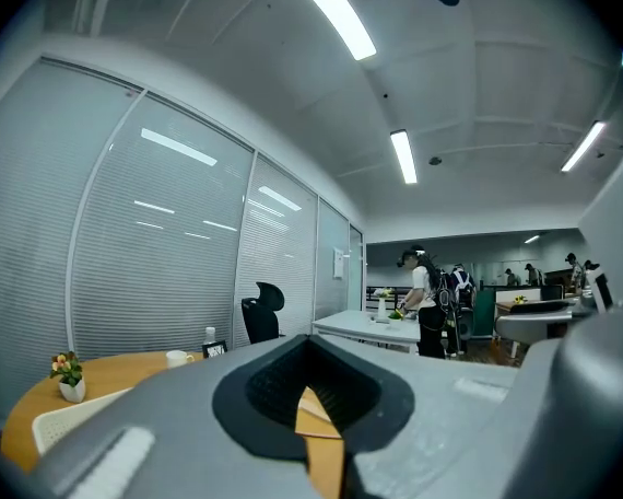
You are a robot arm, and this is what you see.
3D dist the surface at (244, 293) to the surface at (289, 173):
1.33 meters.
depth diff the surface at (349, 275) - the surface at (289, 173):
1.13 meters.
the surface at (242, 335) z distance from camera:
1.12 meters.
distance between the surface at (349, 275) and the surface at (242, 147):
2.45 meters.
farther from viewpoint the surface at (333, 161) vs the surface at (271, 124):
The surface at (333, 161).
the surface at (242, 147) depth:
1.27 meters.
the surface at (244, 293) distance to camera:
1.19 meters.
